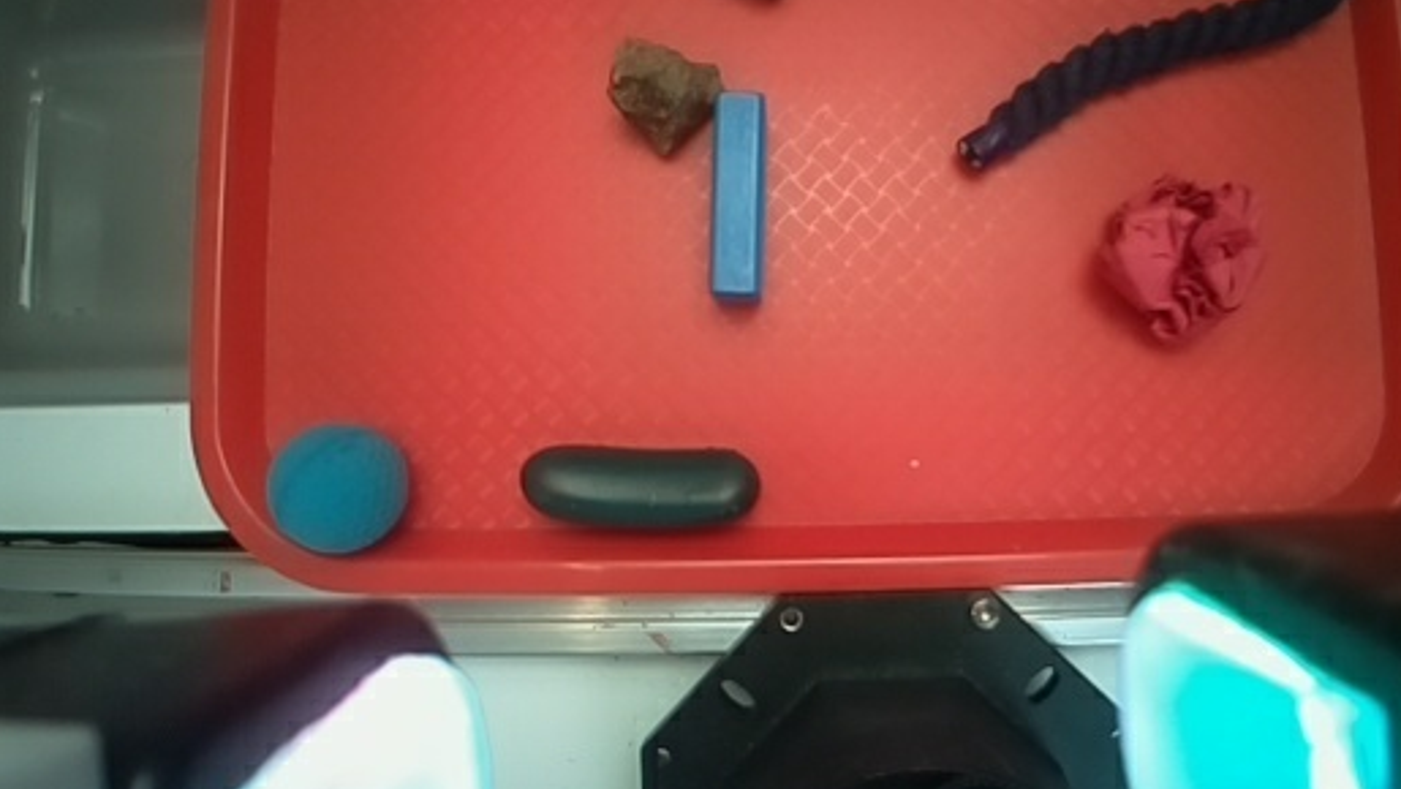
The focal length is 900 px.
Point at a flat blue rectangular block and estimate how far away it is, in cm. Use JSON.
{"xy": [738, 197], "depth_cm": 28.4}
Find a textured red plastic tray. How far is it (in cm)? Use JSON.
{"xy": [471, 1], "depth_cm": 31.6}
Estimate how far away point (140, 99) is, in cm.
31.3
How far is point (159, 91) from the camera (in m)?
0.314
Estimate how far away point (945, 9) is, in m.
0.319
